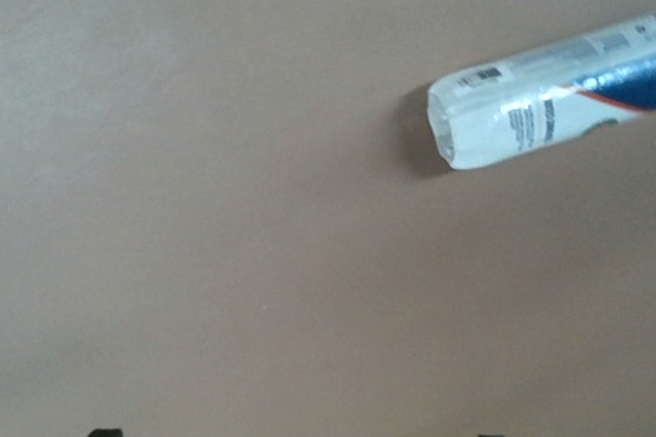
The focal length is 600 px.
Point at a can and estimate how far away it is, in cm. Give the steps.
Position in the image: (499, 110)
Opposite edges: (565, 40), (592, 128)
Size in the image = √((592 − 565)² + (128 − 40)²) = 92 px
Physical size ≈ 7.0 cm
Distance = focal length × physical size ÷ size in the image = 600 × 7.0 ÷ 92 = 45.7 cm
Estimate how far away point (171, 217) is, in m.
0.499
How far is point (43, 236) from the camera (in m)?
0.490
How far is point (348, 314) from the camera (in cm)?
55.1
